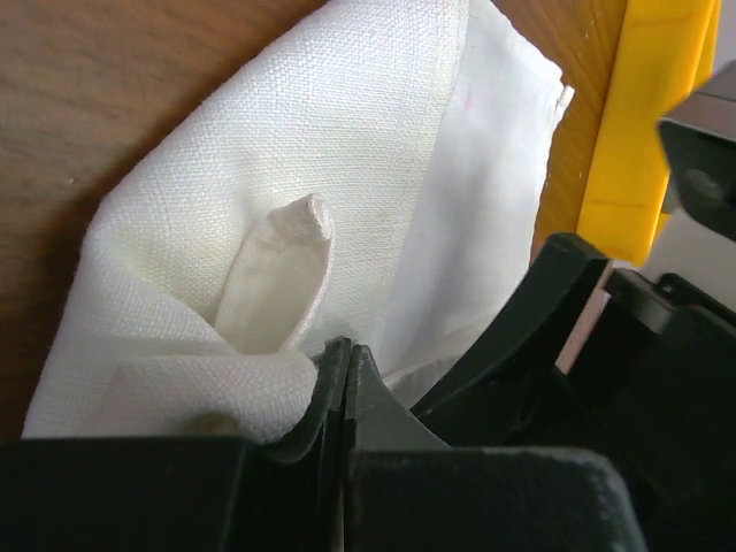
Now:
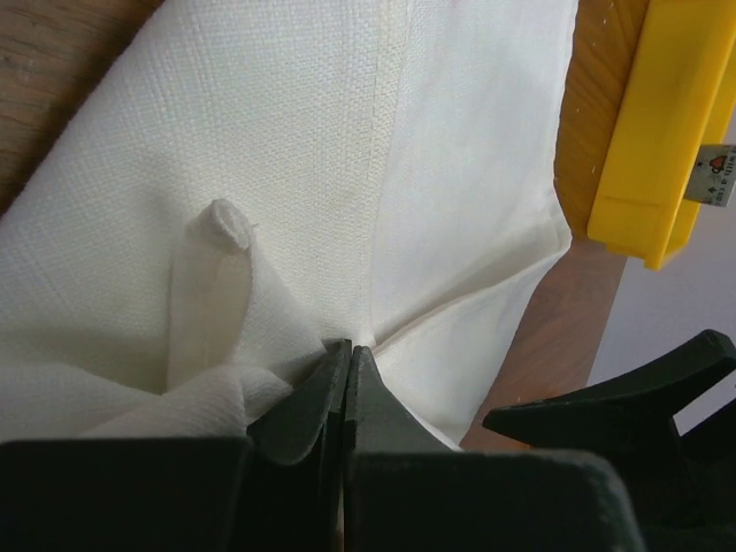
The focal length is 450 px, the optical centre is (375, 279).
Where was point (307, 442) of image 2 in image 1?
on the gripper
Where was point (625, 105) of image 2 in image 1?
[605, 116]
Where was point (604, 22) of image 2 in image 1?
[586, 36]
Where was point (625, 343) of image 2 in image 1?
hidden
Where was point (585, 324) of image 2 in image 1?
hidden
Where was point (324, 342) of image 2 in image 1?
moved
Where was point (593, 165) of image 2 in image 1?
[580, 169]
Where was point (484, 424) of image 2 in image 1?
moved
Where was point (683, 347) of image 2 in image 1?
moved
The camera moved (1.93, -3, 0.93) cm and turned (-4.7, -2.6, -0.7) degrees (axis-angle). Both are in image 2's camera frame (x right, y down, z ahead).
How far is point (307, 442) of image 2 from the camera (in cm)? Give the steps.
In image 1: it moves with the camera, so can't triangulate
Depth by eye ≈ 7.2 cm
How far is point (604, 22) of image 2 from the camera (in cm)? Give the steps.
In image 1: (586, 36)
Lens distortion: small
Without the rotation = (586, 36) rotated by (4.7, 2.6, 0.7) degrees = (626, -18)
Parallax in y = -18 − 22 = -40 px
Pixels from centre = -18 − 279 = -297 px
Depth = (focal length × move down − pixels from centre × move ahead) ÷ parallax = (450 × (-3) − (-297) × 0.93) ÷ (-40) = (-1350 − (-276.21)) ÷ (-40) = -1073.79 ÷ (-40) = 26.8 cm
